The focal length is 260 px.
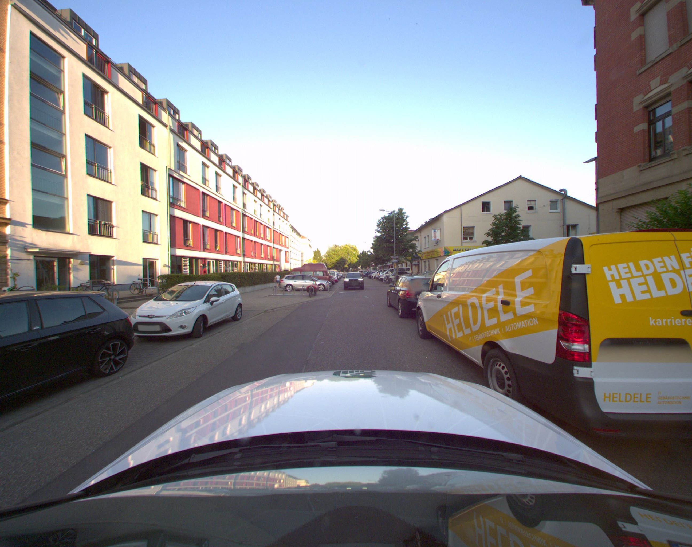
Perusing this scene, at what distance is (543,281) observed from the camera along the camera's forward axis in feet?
7.51

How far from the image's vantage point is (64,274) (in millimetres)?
14634

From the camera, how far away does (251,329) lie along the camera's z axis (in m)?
7.87

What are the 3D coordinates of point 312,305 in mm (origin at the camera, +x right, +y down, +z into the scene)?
(-1886, 1623, 12813)

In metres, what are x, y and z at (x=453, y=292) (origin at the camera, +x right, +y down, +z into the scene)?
(1.63, 0.32, 4.12)

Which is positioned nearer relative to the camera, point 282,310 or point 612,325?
point 612,325

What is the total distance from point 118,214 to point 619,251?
2363cm

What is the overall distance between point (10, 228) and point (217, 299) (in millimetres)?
12655

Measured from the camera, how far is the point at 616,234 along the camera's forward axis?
2158 mm

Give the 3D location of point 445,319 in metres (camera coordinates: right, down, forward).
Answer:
(1.60, 0.78, 4.36)

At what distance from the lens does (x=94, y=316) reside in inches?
168

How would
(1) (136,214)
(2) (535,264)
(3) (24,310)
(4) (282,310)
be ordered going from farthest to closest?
(1) (136,214) → (4) (282,310) → (3) (24,310) → (2) (535,264)

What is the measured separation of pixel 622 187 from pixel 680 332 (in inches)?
510

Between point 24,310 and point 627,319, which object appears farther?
point 24,310

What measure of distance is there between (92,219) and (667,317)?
23.0 metres

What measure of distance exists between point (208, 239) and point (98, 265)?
12.9 metres

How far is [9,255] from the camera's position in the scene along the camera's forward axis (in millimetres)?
11772

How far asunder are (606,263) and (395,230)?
99.4 ft

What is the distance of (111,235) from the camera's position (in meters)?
17.0

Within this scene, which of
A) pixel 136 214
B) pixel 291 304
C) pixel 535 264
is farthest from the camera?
pixel 136 214

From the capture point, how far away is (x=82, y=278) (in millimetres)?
14938

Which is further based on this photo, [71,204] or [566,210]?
[566,210]

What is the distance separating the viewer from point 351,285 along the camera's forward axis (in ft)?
73.7
